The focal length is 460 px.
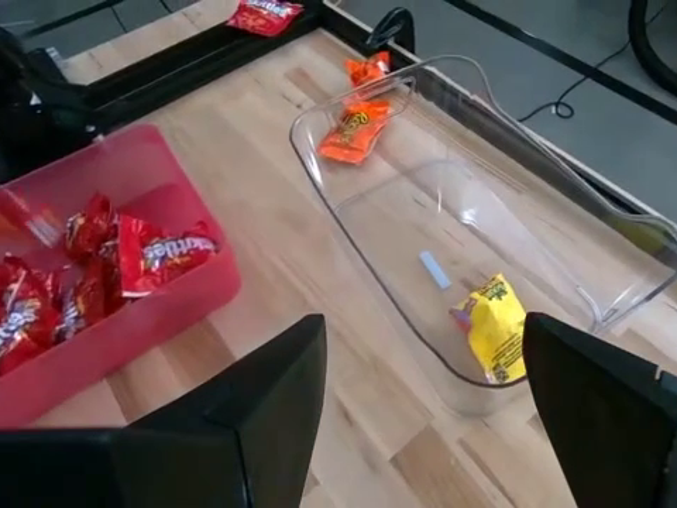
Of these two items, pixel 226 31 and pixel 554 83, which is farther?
pixel 554 83

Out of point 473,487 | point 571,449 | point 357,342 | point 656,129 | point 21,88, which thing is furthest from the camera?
point 656,129

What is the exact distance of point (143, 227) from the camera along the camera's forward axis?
0.414 m

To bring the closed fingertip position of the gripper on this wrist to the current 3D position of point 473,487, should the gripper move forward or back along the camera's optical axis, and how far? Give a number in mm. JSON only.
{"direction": "forward", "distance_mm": 186}

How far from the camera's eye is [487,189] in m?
0.428

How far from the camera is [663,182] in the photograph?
142.2 centimetres

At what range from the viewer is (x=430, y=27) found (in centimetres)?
205.7

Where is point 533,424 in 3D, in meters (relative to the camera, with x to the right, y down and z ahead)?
(0.138, 0.120, 0.308)

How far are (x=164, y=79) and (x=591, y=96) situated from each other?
1685 mm

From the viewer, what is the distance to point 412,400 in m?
0.332

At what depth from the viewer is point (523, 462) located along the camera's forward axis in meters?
0.297

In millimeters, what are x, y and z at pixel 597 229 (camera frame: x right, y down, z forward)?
(231, -22, 385)

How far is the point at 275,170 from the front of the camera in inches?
18.99

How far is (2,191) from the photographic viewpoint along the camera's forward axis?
1.376ft

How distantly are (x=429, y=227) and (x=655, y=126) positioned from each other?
1644 millimetres

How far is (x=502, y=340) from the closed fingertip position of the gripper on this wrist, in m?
0.233

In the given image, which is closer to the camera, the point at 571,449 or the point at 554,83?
the point at 571,449

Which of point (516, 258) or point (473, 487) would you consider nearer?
point (473, 487)

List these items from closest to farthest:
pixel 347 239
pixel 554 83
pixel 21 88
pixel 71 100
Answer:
pixel 347 239, pixel 21 88, pixel 71 100, pixel 554 83

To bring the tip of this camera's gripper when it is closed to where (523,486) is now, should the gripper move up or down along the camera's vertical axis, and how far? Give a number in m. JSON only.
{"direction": "down", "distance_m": 0.135}

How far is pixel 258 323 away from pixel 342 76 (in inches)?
12.83

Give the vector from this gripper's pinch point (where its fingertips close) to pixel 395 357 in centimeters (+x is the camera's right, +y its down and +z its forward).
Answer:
(2.2, 6.2, 24.5)

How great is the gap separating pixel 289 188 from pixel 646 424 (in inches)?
16.79

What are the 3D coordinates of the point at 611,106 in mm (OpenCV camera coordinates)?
(1048, -568, 1645)

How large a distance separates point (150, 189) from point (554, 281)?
15.71 inches

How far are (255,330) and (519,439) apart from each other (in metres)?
0.218

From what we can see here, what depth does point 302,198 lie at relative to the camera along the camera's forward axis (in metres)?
0.456
